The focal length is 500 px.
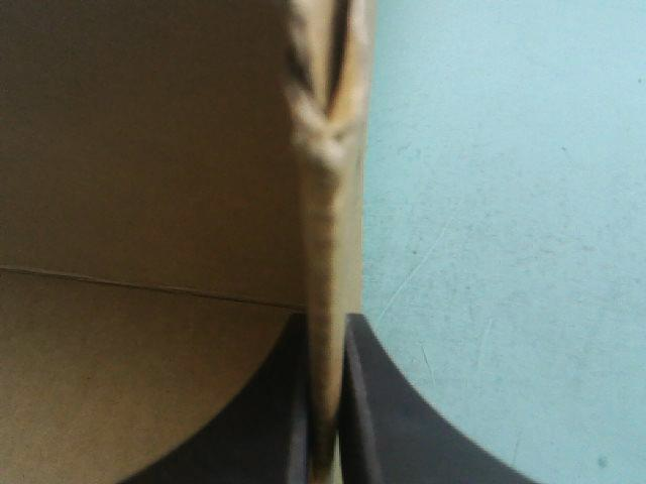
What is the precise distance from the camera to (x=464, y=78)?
0.341m

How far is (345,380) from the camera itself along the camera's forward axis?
9.3 cm

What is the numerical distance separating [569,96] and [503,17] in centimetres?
8.7

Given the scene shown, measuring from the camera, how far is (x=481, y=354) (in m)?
0.228

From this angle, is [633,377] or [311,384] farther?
[633,377]

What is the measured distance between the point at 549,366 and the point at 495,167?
11.8 cm

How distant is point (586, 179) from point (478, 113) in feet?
0.249

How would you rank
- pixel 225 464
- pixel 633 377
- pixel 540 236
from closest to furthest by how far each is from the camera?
pixel 225 464 < pixel 633 377 < pixel 540 236

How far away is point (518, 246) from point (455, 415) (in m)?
0.096

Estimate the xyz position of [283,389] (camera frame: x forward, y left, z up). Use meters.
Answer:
(0.084, 0.006, -0.029)

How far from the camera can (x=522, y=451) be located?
20.5cm

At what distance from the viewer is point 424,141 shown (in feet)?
1.009

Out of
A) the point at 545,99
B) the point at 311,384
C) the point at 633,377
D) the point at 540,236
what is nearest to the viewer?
the point at 311,384

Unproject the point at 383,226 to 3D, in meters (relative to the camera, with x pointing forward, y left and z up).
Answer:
(0.271, -0.033, -0.004)

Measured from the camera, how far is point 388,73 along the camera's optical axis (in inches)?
13.64

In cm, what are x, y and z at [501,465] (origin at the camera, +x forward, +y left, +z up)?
(6.4, -2.3, -3.2)

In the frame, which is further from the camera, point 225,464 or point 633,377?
point 633,377

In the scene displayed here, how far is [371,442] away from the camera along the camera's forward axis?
0.069m

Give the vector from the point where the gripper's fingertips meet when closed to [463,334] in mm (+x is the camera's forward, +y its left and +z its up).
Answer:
(112, -65, -22)

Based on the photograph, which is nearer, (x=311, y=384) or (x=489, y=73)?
(x=311, y=384)

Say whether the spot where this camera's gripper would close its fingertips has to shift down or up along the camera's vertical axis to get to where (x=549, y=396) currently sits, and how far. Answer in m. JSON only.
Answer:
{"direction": "down", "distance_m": 0.045}

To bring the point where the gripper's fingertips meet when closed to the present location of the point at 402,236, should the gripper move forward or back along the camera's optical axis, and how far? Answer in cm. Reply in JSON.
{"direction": "forward", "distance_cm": 14.5}

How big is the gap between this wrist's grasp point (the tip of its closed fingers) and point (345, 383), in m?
0.029

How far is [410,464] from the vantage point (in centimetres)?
6.3

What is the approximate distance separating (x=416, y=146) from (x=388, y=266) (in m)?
0.088

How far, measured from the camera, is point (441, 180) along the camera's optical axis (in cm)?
28.9

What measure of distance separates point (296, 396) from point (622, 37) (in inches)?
15.11
